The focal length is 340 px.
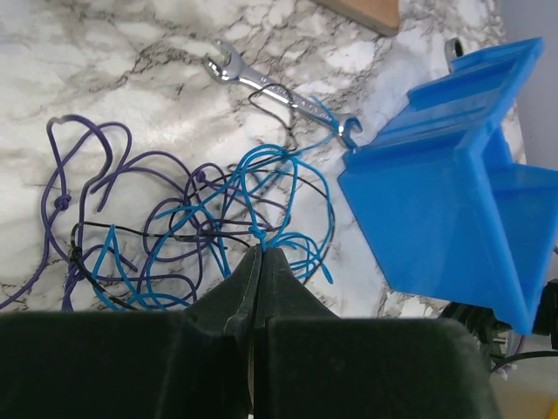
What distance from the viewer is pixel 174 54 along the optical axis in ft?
0.645

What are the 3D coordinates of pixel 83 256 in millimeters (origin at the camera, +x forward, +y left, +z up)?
(163, 95, -20)

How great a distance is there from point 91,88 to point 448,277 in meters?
0.267

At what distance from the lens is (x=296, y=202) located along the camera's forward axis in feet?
0.827

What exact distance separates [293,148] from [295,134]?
0.43 inches

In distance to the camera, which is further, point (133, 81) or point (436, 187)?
point (436, 187)

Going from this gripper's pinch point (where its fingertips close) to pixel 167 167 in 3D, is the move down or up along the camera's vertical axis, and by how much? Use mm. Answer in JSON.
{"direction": "up", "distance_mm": 45}

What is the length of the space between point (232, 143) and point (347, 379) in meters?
0.201

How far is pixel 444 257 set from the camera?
252 millimetres

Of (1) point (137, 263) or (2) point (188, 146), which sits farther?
(2) point (188, 146)

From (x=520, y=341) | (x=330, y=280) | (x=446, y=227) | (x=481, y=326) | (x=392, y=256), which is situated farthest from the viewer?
(x=520, y=341)

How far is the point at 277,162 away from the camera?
0.242 m

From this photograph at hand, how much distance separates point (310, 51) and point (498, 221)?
18.3 cm

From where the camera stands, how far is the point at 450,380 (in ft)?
0.099

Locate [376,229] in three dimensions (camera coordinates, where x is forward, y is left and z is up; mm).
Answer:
(285, -79, -13)

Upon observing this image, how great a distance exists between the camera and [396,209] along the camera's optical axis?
25.6cm

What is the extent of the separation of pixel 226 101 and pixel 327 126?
0.304 ft

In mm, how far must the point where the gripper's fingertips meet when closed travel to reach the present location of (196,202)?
73

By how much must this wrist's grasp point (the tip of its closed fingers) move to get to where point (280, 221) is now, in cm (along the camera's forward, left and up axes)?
(9.2, -0.6, 1.3)

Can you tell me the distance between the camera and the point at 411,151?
0.233 m

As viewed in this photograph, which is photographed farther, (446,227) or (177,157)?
(446,227)

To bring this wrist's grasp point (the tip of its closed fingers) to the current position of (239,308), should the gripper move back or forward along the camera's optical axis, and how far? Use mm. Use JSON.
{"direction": "back", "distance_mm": 68}

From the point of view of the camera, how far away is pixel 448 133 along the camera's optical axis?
0.213 metres

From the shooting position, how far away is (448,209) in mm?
223

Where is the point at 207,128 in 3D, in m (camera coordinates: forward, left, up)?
(0.208, 0.045, 0.052)

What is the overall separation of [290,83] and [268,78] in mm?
22

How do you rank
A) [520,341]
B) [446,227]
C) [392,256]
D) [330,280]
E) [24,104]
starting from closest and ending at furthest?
[24,104] → [446,227] → [330,280] → [392,256] → [520,341]
